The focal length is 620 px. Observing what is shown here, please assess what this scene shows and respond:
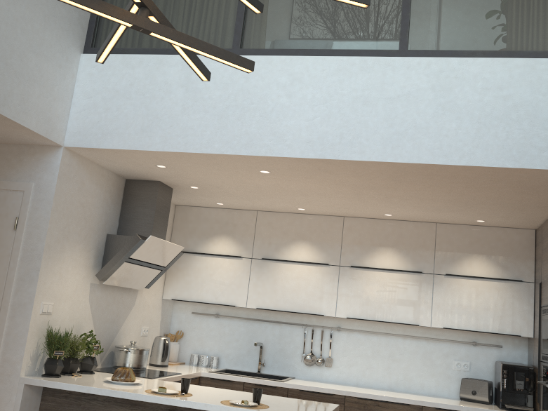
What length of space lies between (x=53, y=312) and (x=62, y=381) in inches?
21.6

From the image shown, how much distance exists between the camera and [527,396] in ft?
16.9

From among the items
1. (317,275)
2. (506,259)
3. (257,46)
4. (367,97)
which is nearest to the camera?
(367,97)

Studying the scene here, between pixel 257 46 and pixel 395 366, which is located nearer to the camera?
pixel 257 46

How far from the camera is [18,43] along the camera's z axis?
3.83 meters

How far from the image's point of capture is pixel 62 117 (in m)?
4.34

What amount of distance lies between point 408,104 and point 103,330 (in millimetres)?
3034

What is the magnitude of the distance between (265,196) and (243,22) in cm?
162

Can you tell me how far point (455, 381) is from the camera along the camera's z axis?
5725 mm

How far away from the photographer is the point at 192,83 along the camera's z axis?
4238 mm

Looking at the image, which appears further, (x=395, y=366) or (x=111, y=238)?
(x=395, y=366)

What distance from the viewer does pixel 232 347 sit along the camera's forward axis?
6264 millimetres

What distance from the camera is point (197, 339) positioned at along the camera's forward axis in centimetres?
636

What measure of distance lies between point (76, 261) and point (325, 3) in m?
2.58

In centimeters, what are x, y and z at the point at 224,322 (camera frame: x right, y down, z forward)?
(-49, 117, 633)

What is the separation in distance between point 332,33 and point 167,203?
215 centimetres

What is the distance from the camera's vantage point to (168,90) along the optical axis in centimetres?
427

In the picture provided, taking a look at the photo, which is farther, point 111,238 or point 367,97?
point 111,238

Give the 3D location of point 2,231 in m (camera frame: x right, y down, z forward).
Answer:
(-1.87, 0.18, 4.34)

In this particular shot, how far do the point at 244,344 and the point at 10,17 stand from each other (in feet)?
12.4

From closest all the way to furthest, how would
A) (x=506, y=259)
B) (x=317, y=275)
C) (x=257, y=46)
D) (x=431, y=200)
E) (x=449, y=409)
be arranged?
(x=257, y=46)
(x=431, y=200)
(x=449, y=409)
(x=506, y=259)
(x=317, y=275)

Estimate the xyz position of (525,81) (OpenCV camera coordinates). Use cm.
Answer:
(153, -76, 373)

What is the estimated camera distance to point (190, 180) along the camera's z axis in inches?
199
